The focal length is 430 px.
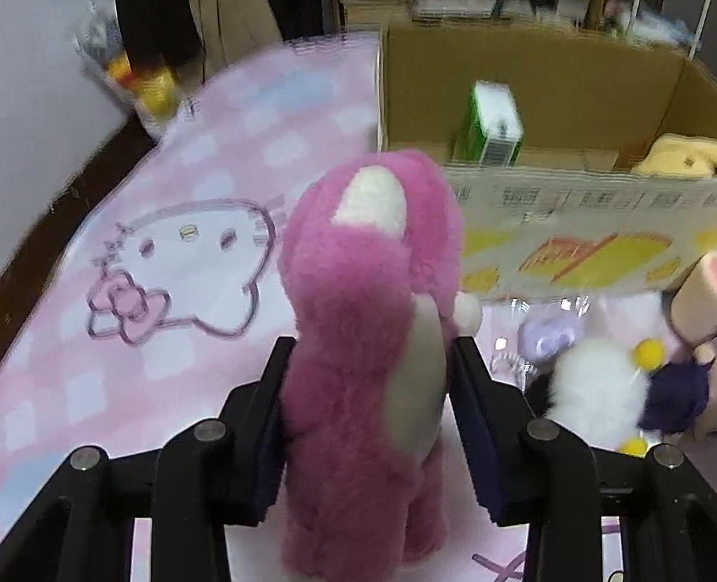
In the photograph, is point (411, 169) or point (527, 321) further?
point (527, 321)

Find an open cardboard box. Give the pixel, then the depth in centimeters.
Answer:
[592,230], 18.7 centimeters

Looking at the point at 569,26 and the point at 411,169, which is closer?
the point at 411,169

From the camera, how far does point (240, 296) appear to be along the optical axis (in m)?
0.270

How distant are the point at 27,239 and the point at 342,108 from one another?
954 millimetres

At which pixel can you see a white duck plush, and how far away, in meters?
[599,391], 0.172 meters

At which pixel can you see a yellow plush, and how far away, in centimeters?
(686, 153), 21.7 centimeters

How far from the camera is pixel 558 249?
7.93 inches

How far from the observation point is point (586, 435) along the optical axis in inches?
6.75

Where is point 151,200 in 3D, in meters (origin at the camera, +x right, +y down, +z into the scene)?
(-0.184, -0.075, 0.345)

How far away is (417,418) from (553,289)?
0.180 m

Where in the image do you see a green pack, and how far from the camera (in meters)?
(490, 125), 0.216 meters

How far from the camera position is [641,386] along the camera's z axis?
17.4 cm

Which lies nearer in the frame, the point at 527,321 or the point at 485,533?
the point at 485,533

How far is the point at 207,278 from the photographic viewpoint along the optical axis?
0.283m

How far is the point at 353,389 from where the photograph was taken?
88 mm

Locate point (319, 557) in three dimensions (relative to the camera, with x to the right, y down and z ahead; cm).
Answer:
(-0.9, 5.7, 7.9)

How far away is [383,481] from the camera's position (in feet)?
0.273

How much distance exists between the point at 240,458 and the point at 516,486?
49 millimetres

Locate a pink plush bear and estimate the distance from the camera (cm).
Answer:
(375, 342), 8.9 cm

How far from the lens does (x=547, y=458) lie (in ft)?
0.224

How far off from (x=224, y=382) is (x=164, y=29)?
0.929 metres

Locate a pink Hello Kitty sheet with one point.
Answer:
(158, 286)
